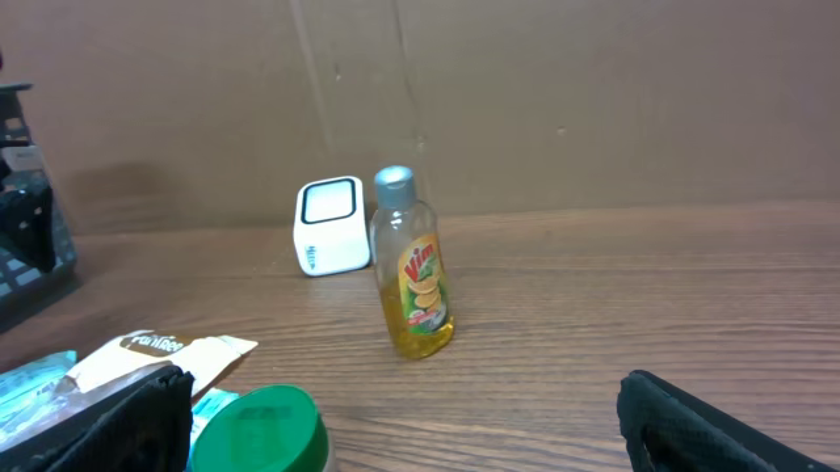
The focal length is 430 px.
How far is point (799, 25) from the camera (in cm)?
44.6
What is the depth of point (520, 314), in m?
0.405
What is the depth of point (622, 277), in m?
0.431
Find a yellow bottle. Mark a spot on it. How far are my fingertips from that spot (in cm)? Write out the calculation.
Where the fingertips would meet: pixel (415, 390), depth: about 9.5 cm
Yellow bottle: pixel (403, 227), depth: about 33.1 cm
Ahead = object depth - fingertip depth = 33.1 - 9.5 = 23.6 cm
Right of the fingertips: about -0.9 cm
Down from the fingertips: about -4.0 cm
Distance = sqrt(ahead^2 + right^2 + down^2) = sqrt(23.6^2 + (-0.9)^2 + (-4.0)^2) = 24.0 cm
